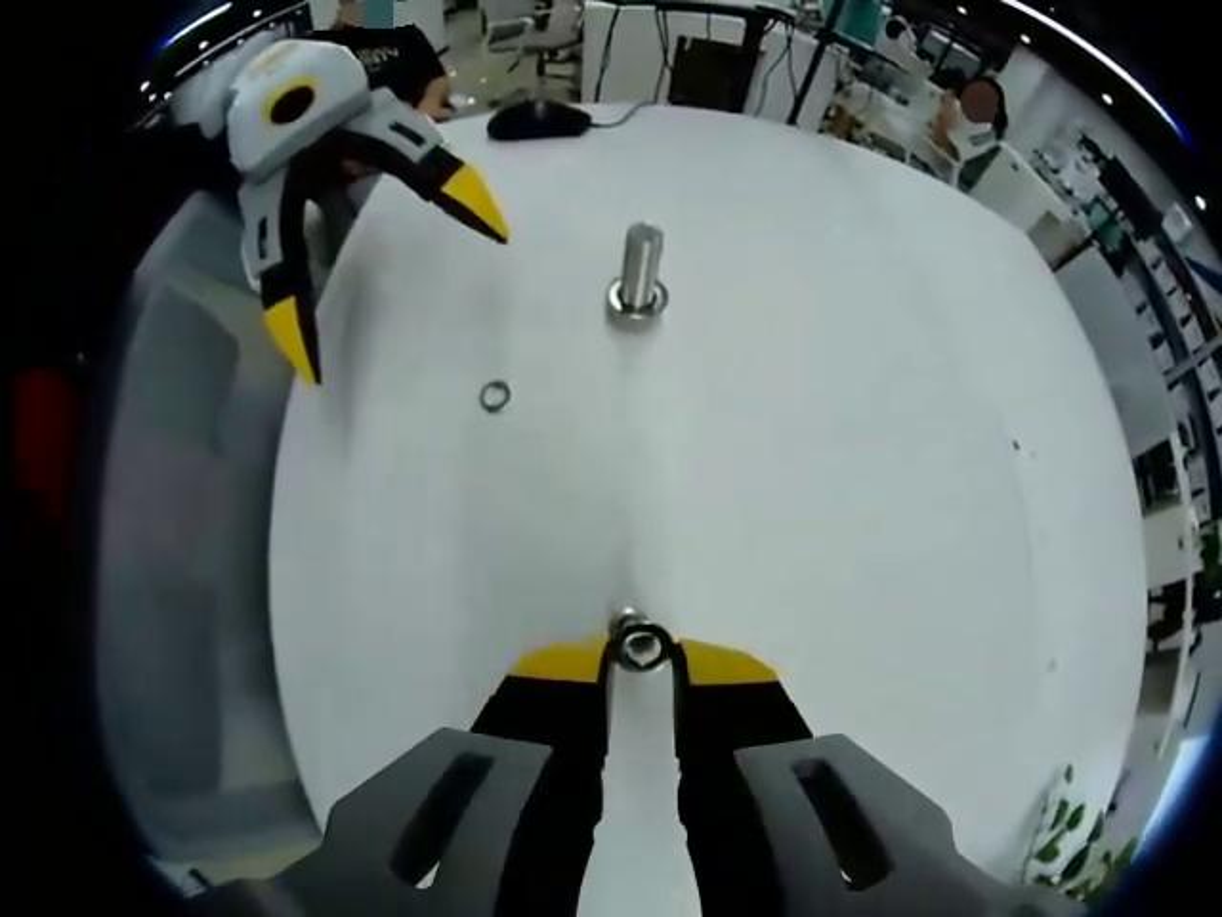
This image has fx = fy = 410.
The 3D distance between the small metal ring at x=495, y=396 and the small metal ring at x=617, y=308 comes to 3.4 inches.
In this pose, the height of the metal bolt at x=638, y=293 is 2.6 inches.
